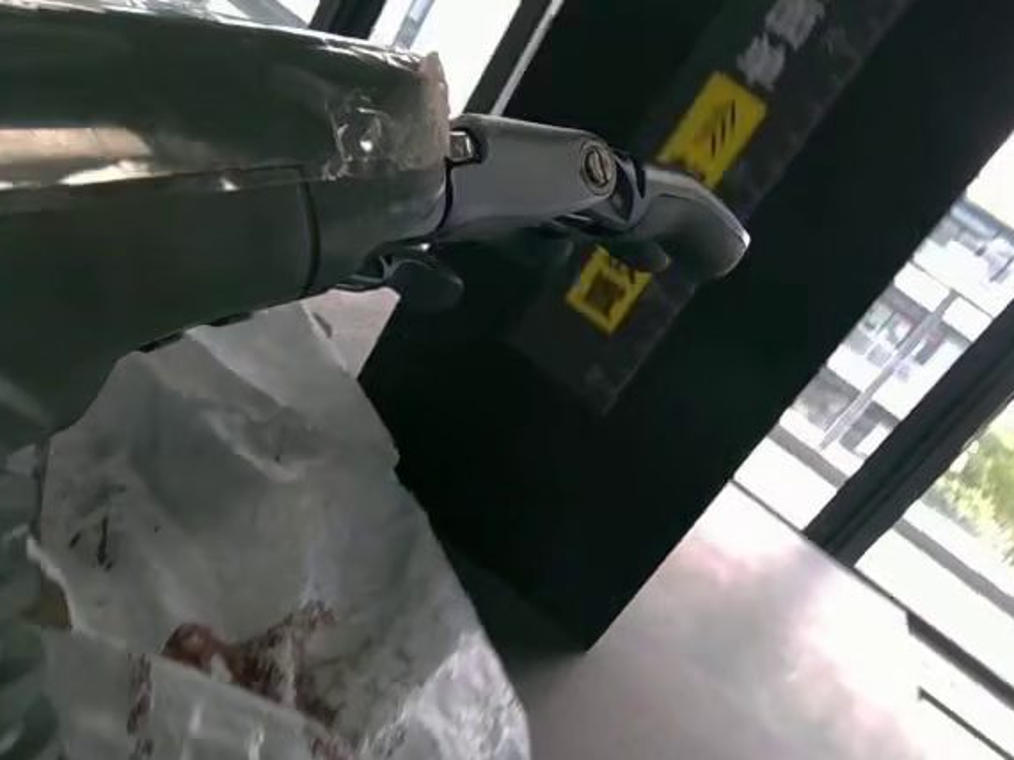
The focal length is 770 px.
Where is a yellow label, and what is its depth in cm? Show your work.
Position in the image: (728, 110)
Edges: (687, 114), (742, 150)
Apparent size = √((742 - 687)² + (150 - 114)²) = 66 px
Physical size ≈ 2.0 cm
Distance from the camera = focal length × physical size / apparent size = 770 × 2.0 / 66 = 23.3 cm
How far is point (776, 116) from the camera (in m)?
0.22
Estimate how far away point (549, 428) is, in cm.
26.5
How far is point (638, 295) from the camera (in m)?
0.25
